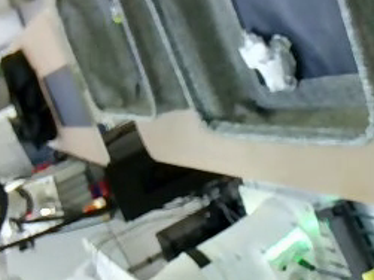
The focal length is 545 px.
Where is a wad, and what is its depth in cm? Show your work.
Location: (268, 58)
Edges: (268, 41), (268, 90)
Size in the image = 90 - 41 = 49 px
Physical size ≈ 5.1 cm
Depth = focal length × physical size / size in the image = 545 × 5.1 / 49 = 56.7 cm
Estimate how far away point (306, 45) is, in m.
0.499
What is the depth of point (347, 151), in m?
0.523
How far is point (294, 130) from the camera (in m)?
0.460
